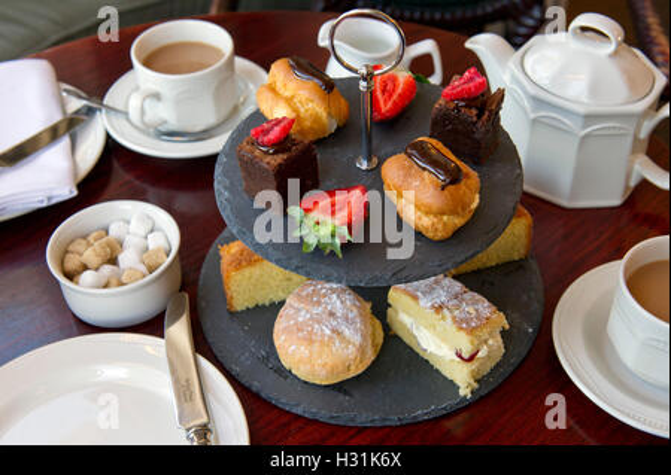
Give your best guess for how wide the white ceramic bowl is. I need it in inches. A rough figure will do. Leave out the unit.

4

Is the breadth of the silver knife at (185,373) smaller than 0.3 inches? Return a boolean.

False

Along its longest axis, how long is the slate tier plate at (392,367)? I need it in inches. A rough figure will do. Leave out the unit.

9

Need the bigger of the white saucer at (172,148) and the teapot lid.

white saucer

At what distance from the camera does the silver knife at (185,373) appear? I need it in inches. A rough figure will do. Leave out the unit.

31

